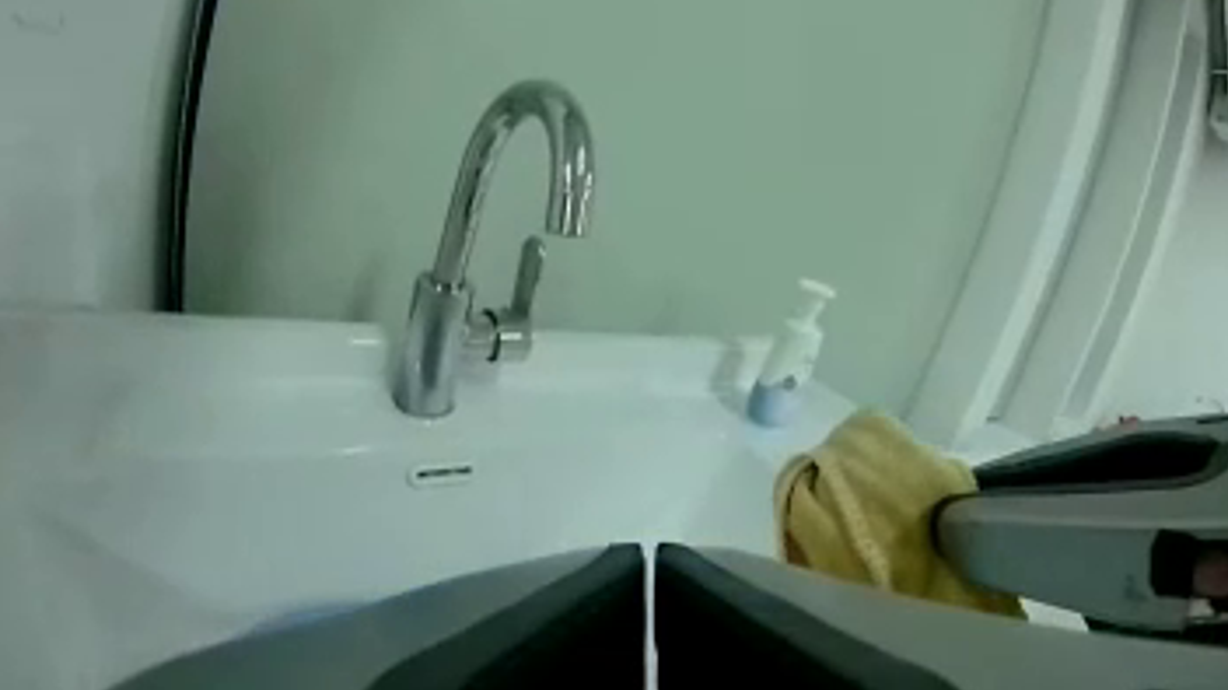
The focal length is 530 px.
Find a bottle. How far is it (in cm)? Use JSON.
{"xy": [785, 373], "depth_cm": 54.9}
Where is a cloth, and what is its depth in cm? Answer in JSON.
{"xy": [855, 502], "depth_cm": 15.4}
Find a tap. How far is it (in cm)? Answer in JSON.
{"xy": [449, 334], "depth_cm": 37.9}
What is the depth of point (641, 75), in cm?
61.8
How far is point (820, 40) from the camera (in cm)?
74.2
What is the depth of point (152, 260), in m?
0.40
